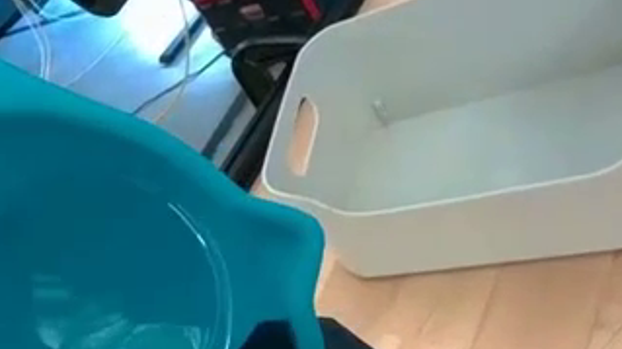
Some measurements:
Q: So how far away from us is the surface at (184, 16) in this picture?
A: Estimated at 123.4 in.
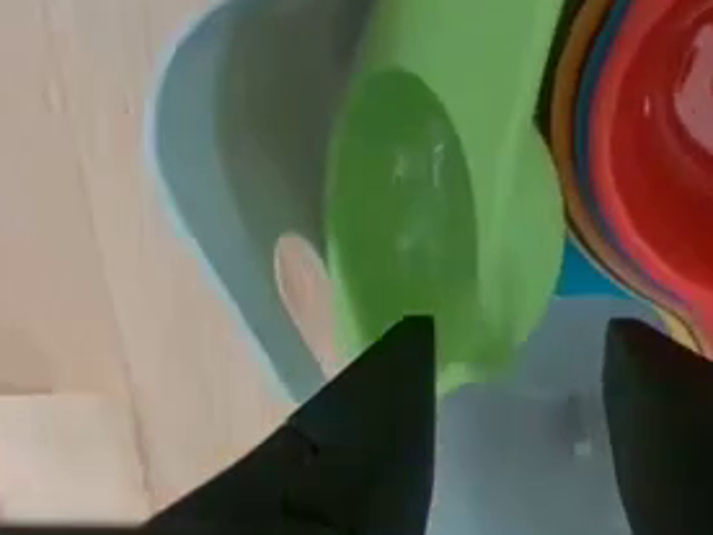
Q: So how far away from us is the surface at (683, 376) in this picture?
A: Estimated at 3.2 in.
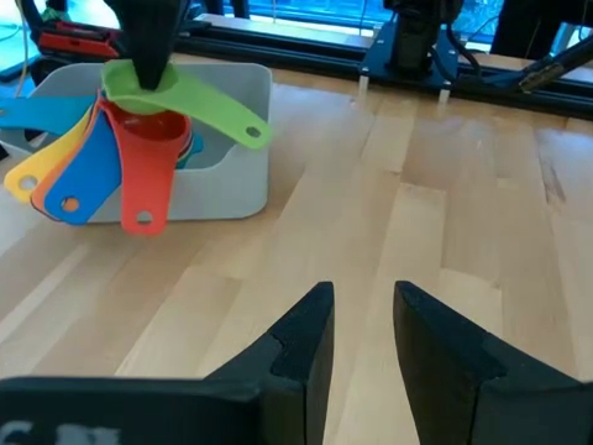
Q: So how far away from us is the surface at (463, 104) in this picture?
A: Estimated at 19.8 in.
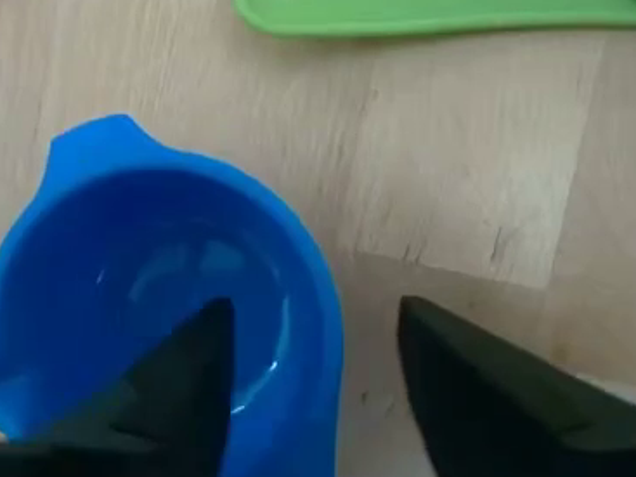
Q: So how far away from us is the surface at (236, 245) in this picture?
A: Estimated at 4.6 in.
